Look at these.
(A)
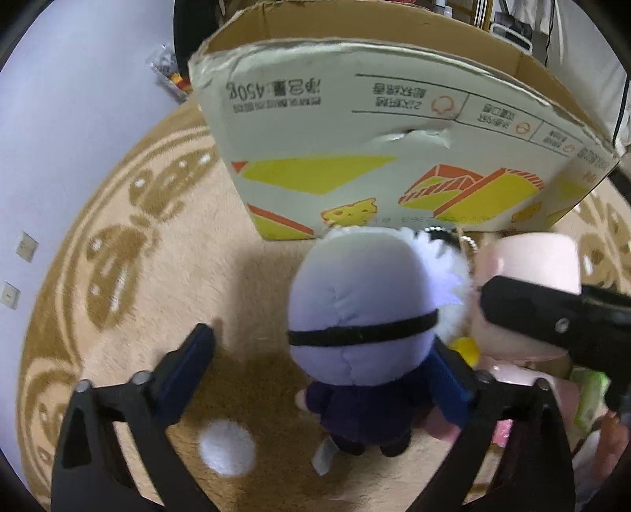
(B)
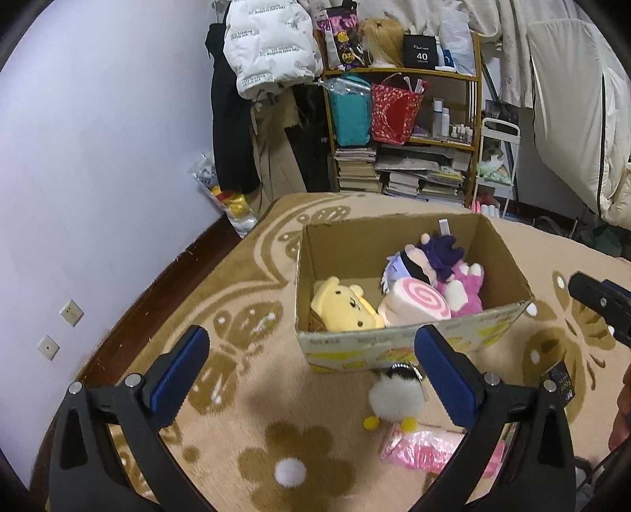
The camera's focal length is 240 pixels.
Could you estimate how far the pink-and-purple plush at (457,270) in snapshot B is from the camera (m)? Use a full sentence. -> Measured from the camera, the pink-and-purple plush at (457,270) in snapshot B is 0.280 m away.
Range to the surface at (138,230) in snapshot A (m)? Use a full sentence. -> The surface at (138,230) in snapshot A is at a depth of 0.165 m.
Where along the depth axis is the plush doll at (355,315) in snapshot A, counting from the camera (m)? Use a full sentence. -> The camera sees the plush doll at (355,315) in snapshot A at a depth of 0.082 m.
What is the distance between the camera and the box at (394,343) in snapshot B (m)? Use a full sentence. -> Relative to the camera, the box at (394,343) in snapshot B sits at a depth of 0.199 m.
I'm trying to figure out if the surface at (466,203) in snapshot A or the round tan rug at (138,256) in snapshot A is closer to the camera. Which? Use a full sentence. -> Comparing the surface at (466,203) in snapshot A with the round tan rug at (138,256) in snapshot A, the nearer to the camera is the surface at (466,203) in snapshot A.
